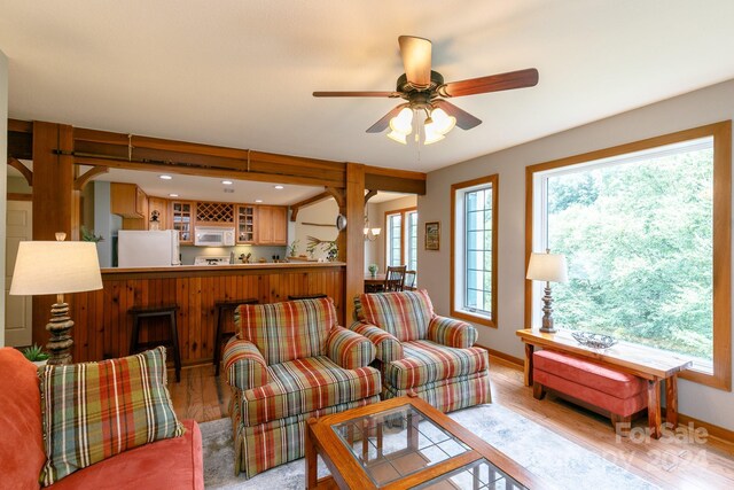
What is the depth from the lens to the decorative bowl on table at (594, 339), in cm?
269.1
